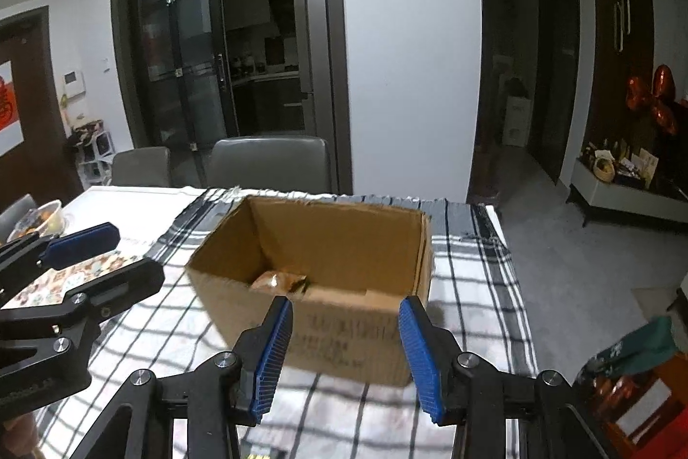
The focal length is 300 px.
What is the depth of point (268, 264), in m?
0.44
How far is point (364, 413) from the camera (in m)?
0.28
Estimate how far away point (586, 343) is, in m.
0.97
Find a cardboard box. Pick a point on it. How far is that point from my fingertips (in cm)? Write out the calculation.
Where the fingertips would meet: at (348, 305), depth ~ 12.9 cm
Cardboard box: at (361, 257), depth ~ 38.4 cm
Ahead = object depth - fingertip depth = 38.4 - 12.9 = 25.5 cm
Right of the fingertips ~ 1.9 cm
Down from the fingertips ~ 0.8 cm
Total distance = sqrt(ahead**2 + right**2 + down**2) = sqrt(25.5**2 + 1.9**2 + 0.8**2) = 25.6 cm
